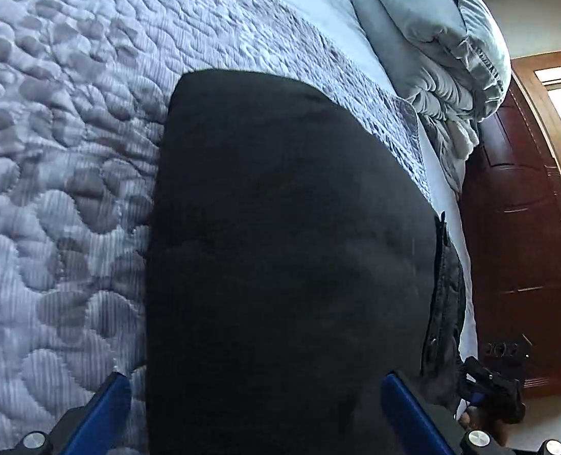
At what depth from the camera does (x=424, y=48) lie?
0.79m

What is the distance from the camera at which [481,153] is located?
1.24 meters

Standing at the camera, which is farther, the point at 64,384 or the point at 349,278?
the point at 349,278

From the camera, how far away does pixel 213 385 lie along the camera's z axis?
10.2 centimetres

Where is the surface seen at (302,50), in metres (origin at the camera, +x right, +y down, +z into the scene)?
(0.036, -0.260, 0.408)

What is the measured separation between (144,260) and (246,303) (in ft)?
0.18

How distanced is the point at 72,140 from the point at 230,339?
114mm

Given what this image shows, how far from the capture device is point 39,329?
0.285ft

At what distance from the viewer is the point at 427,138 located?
977 millimetres

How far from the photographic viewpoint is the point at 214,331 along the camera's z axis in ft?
0.35

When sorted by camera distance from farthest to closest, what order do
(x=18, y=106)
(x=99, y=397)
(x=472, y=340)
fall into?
(x=472, y=340), (x=18, y=106), (x=99, y=397)

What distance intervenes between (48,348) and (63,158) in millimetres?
81

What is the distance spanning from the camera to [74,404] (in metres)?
0.09

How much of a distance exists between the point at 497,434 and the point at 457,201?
45.51 inches

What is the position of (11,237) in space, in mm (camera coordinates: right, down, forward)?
(-101, -2, 88)

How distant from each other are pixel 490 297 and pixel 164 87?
4.419 ft

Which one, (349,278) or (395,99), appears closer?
(349,278)

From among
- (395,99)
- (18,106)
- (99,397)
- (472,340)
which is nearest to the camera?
(99,397)

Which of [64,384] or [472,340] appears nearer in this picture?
[64,384]

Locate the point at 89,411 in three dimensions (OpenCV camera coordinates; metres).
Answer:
(-0.057, 0.053, 0.070)

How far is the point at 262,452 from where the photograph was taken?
3.77 inches

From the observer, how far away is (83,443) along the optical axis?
0.06m

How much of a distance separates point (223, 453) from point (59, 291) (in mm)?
89
